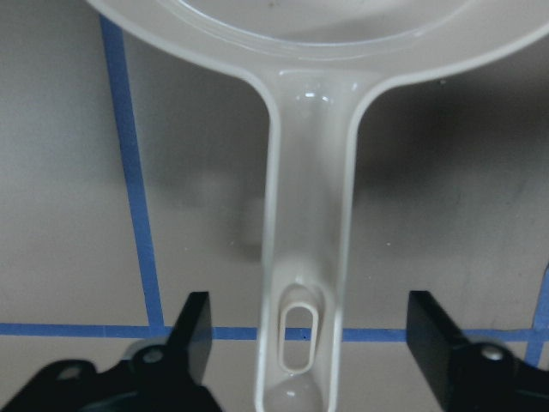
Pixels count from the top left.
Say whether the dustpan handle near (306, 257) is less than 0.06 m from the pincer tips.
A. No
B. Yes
B
